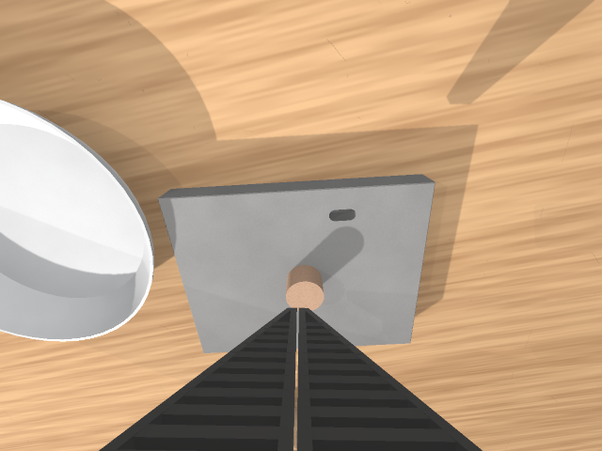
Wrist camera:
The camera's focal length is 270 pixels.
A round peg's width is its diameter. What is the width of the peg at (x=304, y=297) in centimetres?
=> 2.1 centimeters.
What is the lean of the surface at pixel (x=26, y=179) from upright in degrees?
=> 90°.
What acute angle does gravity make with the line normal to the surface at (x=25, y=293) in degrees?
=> 49°.
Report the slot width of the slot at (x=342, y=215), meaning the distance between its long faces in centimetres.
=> 0.7 centimeters.
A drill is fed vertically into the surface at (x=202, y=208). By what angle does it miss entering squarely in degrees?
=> 0°.
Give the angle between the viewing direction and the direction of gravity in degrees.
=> 25°.
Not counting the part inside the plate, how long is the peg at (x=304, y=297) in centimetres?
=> 1.6 centimeters.
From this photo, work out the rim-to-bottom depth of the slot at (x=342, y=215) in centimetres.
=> 1.3 centimeters.
